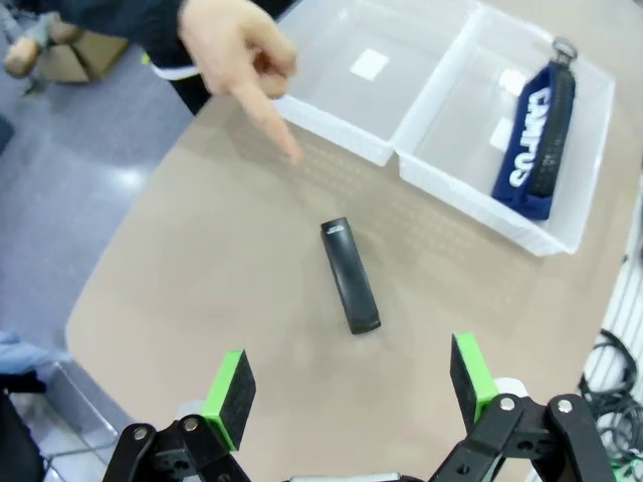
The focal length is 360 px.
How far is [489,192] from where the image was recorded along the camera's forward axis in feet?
1.30

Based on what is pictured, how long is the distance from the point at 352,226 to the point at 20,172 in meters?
2.30

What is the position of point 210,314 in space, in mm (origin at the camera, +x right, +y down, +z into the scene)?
(-128, 78, 399)

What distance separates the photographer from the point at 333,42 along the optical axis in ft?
1.55

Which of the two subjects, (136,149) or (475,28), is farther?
(136,149)

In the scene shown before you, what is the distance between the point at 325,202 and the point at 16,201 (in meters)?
2.17

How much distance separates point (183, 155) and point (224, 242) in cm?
14.2

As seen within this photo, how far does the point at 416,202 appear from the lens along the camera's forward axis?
406 mm

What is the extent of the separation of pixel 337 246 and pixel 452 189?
13.1 cm

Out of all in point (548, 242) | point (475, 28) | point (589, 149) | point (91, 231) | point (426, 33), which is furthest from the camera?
point (91, 231)

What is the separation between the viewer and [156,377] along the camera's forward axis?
388 millimetres

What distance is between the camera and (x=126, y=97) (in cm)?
164.8

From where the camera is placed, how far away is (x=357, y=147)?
401 mm

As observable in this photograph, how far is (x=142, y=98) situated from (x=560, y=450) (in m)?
2.03

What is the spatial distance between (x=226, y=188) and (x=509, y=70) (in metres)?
0.43

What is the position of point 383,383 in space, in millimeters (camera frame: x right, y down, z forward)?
(64, 144, 363)

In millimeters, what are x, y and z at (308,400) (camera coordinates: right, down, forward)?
(-14, 164, 366)

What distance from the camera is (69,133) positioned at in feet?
5.42

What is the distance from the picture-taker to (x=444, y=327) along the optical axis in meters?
0.37

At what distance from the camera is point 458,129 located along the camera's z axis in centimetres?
42.2

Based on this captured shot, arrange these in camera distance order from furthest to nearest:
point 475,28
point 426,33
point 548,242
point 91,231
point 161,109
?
point 161,109, point 91,231, point 426,33, point 475,28, point 548,242

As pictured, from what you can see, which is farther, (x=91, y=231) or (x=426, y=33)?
(x=91, y=231)

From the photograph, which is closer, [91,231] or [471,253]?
[471,253]
